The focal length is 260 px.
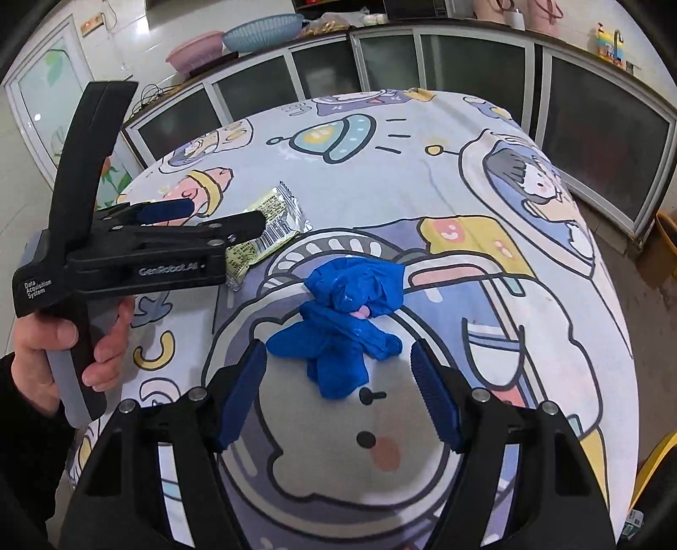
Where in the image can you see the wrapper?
[271,229]

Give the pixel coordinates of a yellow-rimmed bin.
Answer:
(652,470)

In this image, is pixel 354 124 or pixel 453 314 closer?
pixel 453 314

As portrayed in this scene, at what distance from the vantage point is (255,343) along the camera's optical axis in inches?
4.44

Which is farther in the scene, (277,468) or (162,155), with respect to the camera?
(162,155)

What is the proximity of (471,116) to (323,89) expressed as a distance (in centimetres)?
140.1

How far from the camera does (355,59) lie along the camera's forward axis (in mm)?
1210

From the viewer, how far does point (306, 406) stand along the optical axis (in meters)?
0.133

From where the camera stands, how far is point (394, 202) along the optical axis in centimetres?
22.0

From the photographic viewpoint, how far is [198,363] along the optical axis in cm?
16.1

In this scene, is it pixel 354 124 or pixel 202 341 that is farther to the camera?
pixel 354 124

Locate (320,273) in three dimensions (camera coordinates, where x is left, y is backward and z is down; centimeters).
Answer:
(1.1, -15.8, -0.1)

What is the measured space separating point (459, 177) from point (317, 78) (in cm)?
153.6

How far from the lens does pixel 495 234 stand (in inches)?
6.87

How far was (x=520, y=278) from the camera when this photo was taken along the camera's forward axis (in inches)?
5.87

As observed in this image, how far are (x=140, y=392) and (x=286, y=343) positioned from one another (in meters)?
0.139

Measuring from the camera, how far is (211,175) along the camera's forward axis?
34.5cm

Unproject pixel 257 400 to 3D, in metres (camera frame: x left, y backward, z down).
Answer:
(0.049, -0.139, 0.076)

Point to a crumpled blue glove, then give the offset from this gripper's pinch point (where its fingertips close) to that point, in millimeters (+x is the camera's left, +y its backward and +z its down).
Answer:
(343, 322), offset (-1, -9, -11)

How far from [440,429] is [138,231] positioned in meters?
0.165
